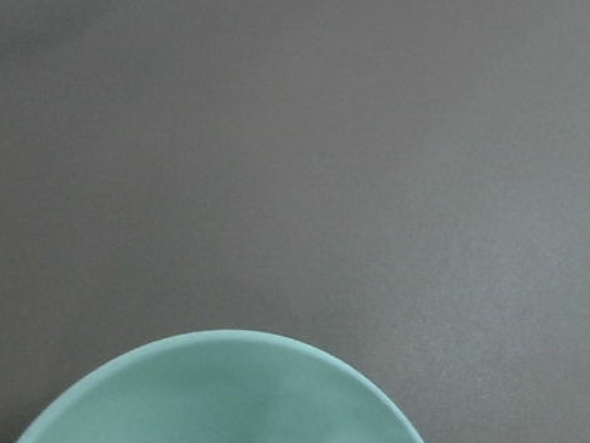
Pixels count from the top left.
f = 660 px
Camera-wise, the surface at (135, 269) or the surface at (510, 135), which is closer?
surface at (135, 269)
Work out whether the surface at (416, 310) or the surface at (152, 423) is the more distant one.
surface at (416, 310)
what depth is the surface at (116, 402) at
Report lengths in millimeters. Number only.
191
I want to know how far the surface at (135, 269) is from the surface at (152, 423). Report lengths in millimeters. Number only.
62
